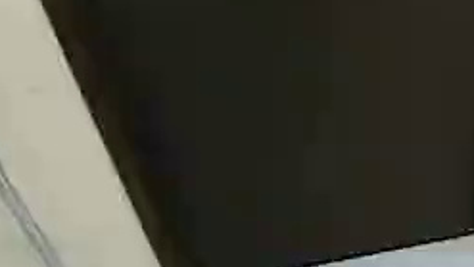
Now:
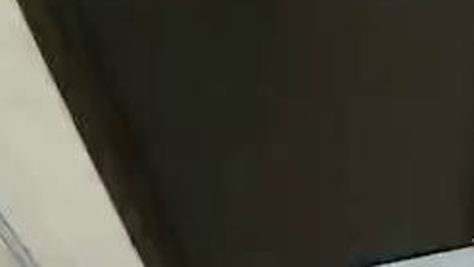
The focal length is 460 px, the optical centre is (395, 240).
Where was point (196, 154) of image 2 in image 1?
[204, 142]
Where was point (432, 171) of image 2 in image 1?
[432, 161]
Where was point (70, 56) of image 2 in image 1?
[86, 45]
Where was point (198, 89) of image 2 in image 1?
[207, 78]
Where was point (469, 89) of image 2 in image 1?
[467, 80]
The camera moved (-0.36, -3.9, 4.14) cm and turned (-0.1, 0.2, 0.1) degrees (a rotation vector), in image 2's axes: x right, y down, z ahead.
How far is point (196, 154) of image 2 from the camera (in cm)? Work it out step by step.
Match in image 1: (204, 142)
Lens distortion: small
Without the rotation = (204, 142) rotated by (0.1, -0.2, -0.1) degrees = (202, 141)
Shift in y = 141 - 154 = -13 px
Pixels from centre = 141 - 240 = -99 px
Depth = (focal length × move down - pixels from centre × move ahead) / shift = (460 × (-3.9) - (-99) × 4.14) / (-13) = (-1794 - (-409.86)) / (-13) = -1384.14 / (-13) = 106.5 cm
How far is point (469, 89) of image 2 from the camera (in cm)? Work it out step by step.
Match in image 1: (467, 80)
Lens distortion: small
Without the rotation = (467, 80) rotated by (0.1, -0.2, -0.1) degrees = (465, 79)
Shift in y = 79 - 89 = -10 px
Pixels from centre = 79 - 240 = -161 px
Depth = (focal length × move down - pixels from centre × move ahead) / shift = (460 × (-3.9) - (-161) × 4.14) / (-10) = (-1794 - (-666.54)) / (-10) = -1127.46 / (-10) = 112.7 cm
